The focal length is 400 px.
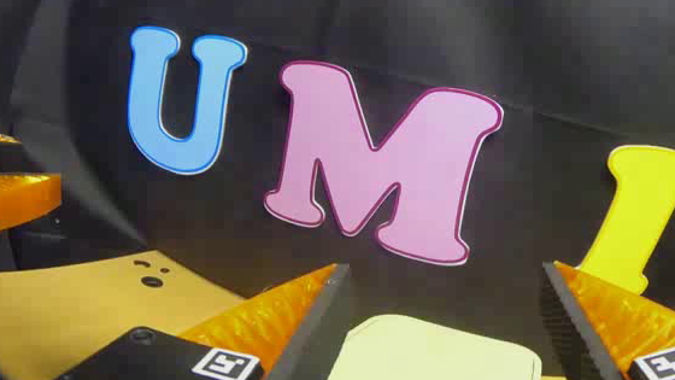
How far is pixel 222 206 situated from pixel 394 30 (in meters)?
0.488

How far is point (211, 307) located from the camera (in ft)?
2.716

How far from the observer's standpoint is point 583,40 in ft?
1.327

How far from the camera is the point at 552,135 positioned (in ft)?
1.500

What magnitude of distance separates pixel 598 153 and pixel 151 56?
821 mm

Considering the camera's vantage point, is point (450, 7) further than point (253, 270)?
No

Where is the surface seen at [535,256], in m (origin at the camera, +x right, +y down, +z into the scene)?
(0.284, 0.126, 0.519)

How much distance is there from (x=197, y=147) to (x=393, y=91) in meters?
0.399

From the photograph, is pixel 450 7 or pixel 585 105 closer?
pixel 585 105

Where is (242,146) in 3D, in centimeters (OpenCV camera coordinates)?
(-17.0, -7.9, 67.3)

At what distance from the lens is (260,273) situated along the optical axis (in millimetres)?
772

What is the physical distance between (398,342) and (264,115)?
443 millimetres

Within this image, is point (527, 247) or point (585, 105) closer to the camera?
point (585, 105)

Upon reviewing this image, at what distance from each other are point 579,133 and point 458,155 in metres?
0.174

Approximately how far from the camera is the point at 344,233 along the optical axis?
0.643 metres

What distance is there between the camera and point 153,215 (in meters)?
0.847

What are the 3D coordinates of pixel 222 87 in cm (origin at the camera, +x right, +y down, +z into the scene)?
(-21.3, -19.1, 64.9)

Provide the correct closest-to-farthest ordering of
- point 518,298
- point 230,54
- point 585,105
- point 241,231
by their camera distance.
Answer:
point 585,105
point 518,298
point 230,54
point 241,231

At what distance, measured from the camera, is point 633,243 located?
444mm

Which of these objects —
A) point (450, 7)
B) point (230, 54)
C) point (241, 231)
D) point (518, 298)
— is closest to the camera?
point (450, 7)

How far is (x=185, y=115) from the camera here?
696 millimetres

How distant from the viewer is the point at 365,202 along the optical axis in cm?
60.3

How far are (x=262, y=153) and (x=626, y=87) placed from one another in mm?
586
